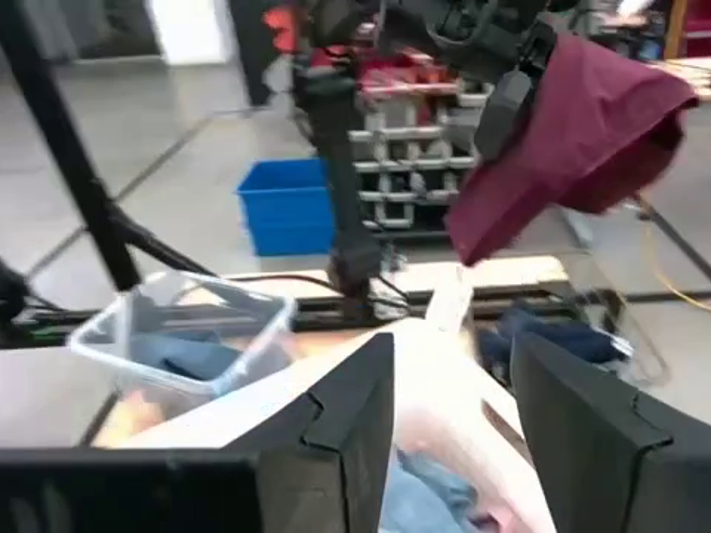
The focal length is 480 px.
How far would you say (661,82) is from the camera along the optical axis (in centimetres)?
28.6

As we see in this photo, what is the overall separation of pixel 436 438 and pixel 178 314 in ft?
1.555

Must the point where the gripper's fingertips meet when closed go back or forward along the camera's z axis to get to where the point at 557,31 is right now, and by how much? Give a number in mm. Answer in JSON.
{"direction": "forward", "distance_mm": 243}

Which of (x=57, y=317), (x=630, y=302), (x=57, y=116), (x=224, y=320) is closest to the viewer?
(x=57, y=116)

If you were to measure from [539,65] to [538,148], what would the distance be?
6.2 cm

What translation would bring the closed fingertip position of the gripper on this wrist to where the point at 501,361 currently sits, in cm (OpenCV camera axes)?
(17.3, 10.8, 51.5)

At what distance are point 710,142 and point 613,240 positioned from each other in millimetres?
1937

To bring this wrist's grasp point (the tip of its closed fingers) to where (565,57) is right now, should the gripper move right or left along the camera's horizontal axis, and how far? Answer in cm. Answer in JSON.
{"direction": "right", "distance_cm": 12.2}

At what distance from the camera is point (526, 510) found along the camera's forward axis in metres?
0.425

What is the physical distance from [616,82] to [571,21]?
0.417ft

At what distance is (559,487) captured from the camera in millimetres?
78

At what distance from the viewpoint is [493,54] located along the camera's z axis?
0.350m

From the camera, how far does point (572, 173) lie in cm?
30.7

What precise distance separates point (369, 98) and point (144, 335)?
6.382ft

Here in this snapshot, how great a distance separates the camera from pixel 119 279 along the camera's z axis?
2.597 feet

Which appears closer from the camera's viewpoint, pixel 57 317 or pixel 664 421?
pixel 664 421

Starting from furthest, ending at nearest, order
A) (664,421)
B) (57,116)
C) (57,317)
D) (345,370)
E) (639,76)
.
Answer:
(57,317) → (57,116) → (639,76) → (345,370) → (664,421)

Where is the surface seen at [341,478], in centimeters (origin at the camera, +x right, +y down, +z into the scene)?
(-0.2, 2.6, 5.8)

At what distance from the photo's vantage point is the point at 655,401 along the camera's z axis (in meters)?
0.067

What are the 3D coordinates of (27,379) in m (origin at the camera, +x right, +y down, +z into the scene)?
(-1.400, 0.488, 2.196)

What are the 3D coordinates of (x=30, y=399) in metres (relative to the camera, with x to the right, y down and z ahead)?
(-1.320, 0.543, 2.086)

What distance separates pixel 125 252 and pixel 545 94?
2.196 feet

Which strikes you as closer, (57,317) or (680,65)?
(57,317)

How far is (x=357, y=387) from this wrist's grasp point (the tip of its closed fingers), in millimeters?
37

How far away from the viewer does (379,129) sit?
2452 mm

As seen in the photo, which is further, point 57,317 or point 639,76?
point 57,317

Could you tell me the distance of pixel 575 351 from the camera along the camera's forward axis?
1.834 ft
